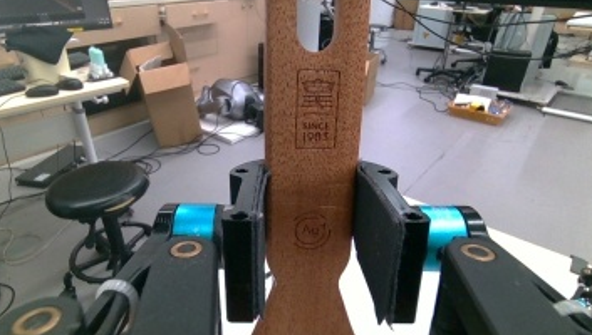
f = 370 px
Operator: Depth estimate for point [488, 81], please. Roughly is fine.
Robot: 3.3 m
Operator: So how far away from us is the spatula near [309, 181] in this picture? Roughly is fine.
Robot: 0.1 m
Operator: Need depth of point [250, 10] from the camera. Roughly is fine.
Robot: 3.2 m
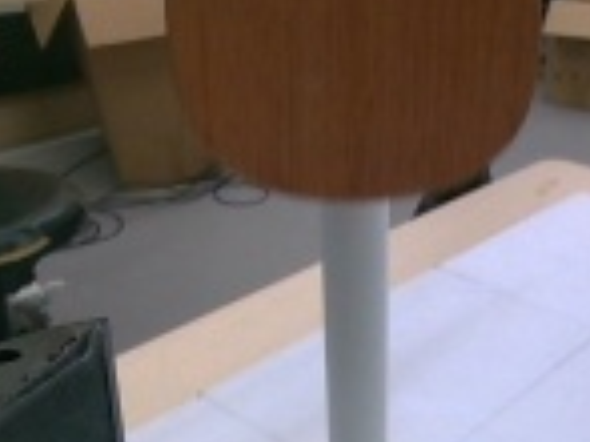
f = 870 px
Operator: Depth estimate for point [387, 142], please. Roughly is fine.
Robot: 0.2 m
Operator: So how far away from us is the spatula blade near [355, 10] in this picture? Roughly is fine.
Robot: 0.2 m
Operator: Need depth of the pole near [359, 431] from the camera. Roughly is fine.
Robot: 0.3 m
